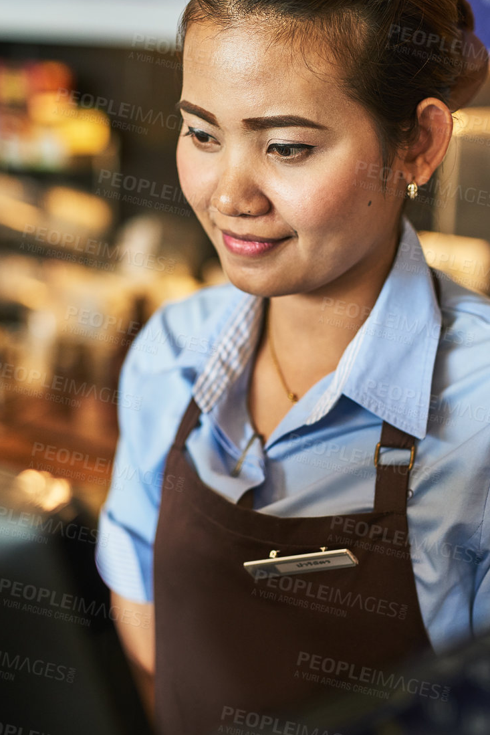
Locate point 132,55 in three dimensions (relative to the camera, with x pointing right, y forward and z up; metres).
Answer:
(-0.30, 2.68, 0.82)

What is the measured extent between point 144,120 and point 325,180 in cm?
212

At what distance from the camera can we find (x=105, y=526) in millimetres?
1120

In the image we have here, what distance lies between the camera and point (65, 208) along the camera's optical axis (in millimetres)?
2803

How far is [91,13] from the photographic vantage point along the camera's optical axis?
2.31 meters

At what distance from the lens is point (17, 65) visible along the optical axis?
285 centimetres

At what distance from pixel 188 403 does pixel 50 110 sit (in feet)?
6.44

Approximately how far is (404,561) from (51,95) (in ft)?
7.35

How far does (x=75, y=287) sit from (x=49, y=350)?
0.20m

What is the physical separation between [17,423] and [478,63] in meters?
1.86

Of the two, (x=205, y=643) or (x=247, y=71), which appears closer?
(x=247, y=71)

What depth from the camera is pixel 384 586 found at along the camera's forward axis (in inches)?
33.6

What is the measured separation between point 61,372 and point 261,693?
1656 mm

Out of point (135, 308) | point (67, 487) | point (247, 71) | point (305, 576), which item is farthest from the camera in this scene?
point (135, 308)

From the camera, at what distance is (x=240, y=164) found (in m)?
0.72

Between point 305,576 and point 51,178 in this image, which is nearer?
point 305,576

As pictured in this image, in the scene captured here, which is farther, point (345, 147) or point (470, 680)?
point (345, 147)

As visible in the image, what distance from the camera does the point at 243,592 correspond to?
95 cm

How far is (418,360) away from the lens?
0.86 m

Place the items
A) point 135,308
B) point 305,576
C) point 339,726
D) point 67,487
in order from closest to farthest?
1. point 339,726
2. point 305,576
3. point 67,487
4. point 135,308

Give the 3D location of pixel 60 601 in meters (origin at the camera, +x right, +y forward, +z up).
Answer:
(-0.15, 0.82, -0.19)

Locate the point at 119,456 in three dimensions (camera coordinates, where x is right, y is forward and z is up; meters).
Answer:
(-0.14, 1.12, -0.10)

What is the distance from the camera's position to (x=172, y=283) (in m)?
2.54
